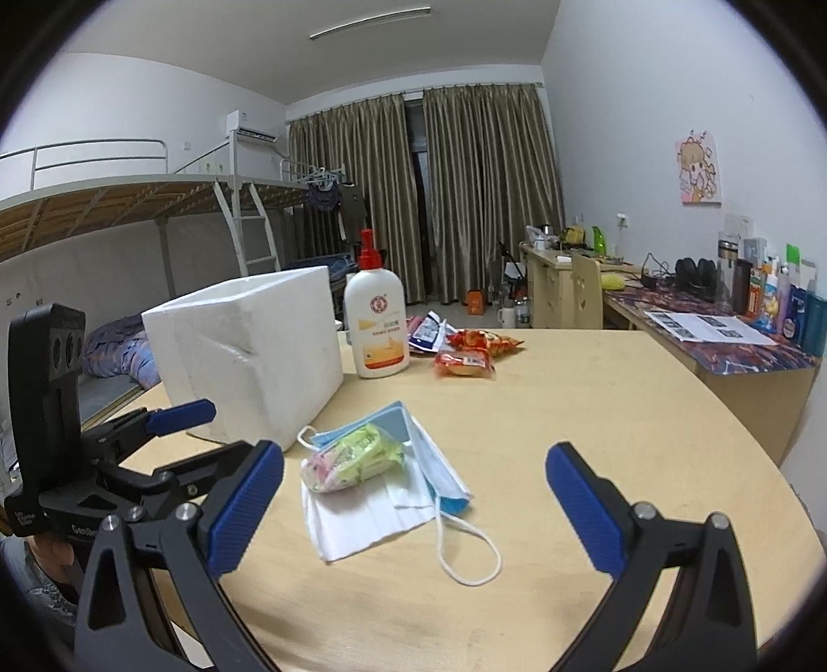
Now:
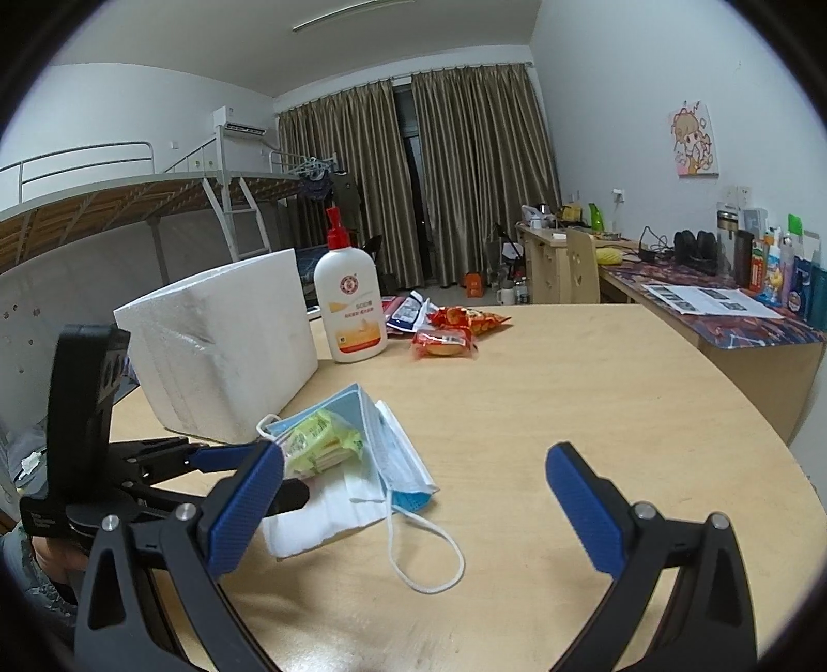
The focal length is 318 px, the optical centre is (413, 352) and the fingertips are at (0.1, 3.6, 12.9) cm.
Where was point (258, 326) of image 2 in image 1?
[296, 341]
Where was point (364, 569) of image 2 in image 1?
[411, 567]
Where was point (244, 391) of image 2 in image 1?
[281, 402]
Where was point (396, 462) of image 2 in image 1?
[439, 472]
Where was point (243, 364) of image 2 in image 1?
[281, 376]
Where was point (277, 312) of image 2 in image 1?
[313, 327]
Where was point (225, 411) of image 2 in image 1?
[261, 421]
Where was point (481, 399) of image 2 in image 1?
[504, 417]
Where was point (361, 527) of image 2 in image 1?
[405, 531]
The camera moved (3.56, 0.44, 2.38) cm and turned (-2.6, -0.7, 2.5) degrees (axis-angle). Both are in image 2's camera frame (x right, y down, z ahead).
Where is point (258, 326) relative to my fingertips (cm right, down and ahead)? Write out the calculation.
Same point in image 1: (296, 341)
Lens distortion: too large to triangulate
Depth ≈ 28.4 cm
Right of the camera ≈ -15.2 cm
Down from the camera ≈ -2.5 cm
From the fingertips = (right, down, depth) − fingertips = (-15.2, -2.5, 28.4) − (0.1, 3.6, 12.9) = (-15.3, -6.1, 15.5) cm
Is that point where the fingertips would close? no
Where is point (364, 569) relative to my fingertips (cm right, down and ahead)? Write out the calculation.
Same point in image 1: (411, 567)
Lens distortion: too large to triangulate
Depth ≈ 15.0 cm
Right of the camera ≈ -2.8 cm
Down from the camera ≈ 12.5 cm
From the fingertips = (right, down, depth) − fingertips = (-2.8, 12.5, 15.0) − (0.1, 3.6, 12.9) = (-2.9, 8.9, 2.1) cm
Is that point where the fingertips would close? no
